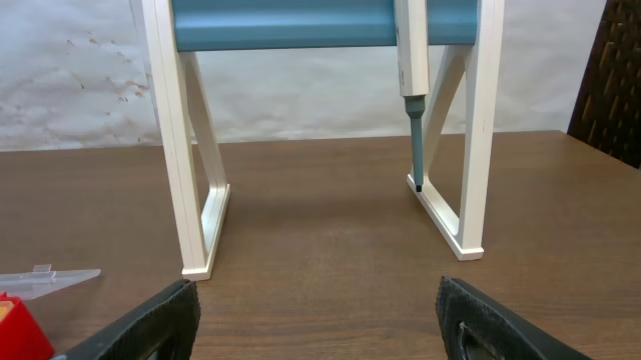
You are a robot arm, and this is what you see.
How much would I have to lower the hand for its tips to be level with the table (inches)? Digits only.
7
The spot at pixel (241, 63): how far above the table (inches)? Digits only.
6
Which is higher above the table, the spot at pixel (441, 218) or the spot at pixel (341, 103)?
spot at pixel (341, 103)
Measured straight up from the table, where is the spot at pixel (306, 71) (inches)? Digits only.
5
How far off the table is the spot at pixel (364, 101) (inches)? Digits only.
3
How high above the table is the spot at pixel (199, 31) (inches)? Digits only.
9
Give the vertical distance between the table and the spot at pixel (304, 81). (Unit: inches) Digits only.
4
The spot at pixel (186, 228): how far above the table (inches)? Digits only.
2
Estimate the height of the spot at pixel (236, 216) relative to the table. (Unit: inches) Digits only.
0
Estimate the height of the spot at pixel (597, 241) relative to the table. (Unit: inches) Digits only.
0
